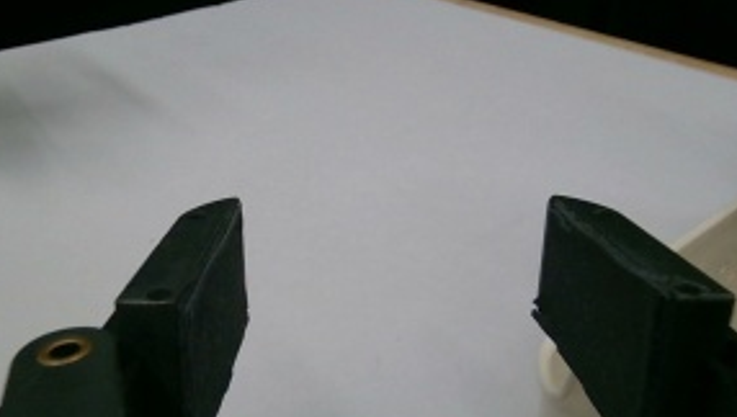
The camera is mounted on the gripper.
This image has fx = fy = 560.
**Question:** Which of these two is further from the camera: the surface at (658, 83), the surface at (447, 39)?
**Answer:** the surface at (447, 39)

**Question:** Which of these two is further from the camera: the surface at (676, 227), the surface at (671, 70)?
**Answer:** the surface at (671, 70)

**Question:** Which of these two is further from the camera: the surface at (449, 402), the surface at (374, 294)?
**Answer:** the surface at (374, 294)

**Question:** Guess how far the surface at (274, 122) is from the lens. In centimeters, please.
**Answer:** approx. 37.0 centimetres

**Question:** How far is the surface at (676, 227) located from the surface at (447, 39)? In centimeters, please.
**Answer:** approx. 28.7 centimetres

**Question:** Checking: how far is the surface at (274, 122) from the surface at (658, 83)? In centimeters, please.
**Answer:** approx. 27.7 centimetres

